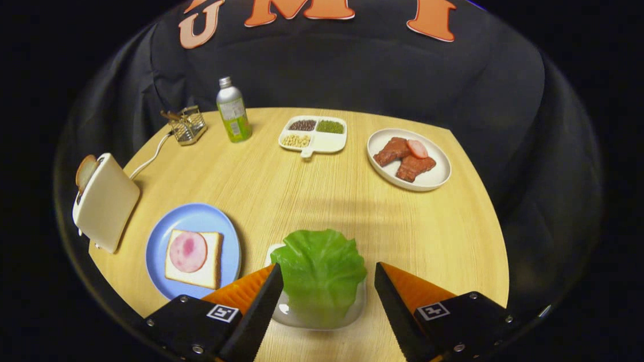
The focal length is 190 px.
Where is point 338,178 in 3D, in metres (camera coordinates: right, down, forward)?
(0.031, -0.005, 0.353)

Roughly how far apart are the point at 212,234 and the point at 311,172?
0.22 m

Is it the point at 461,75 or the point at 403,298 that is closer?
the point at 403,298

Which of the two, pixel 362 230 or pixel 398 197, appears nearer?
pixel 362 230

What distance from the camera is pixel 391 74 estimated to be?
1.415 feet

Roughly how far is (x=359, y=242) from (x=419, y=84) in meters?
0.52

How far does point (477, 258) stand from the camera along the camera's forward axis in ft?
0.71

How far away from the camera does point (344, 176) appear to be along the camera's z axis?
357 millimetres

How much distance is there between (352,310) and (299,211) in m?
0.19

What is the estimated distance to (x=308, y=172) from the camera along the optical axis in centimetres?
36.4

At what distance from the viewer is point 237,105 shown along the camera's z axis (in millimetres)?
371

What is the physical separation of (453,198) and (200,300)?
418mm

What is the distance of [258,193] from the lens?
32.7 cm

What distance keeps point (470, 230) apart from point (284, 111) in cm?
63.6

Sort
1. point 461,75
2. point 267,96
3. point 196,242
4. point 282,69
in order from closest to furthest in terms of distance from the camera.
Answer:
1. point 196,242
2. point 461,75
3. point 282,69
4. point 267,96

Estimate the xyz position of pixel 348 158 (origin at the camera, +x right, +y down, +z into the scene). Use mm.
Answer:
(57, -57, 397)

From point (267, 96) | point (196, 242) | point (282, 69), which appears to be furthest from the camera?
point (267, 96)

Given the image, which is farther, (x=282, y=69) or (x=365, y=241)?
(x=282, y=69)

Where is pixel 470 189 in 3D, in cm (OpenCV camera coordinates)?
(33.9, 1.5, 33.4)

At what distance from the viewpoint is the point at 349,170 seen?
1.213ft

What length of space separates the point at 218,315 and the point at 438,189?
403 millimetres

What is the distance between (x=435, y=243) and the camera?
9.79 inches

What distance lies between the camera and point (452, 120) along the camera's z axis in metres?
0.49
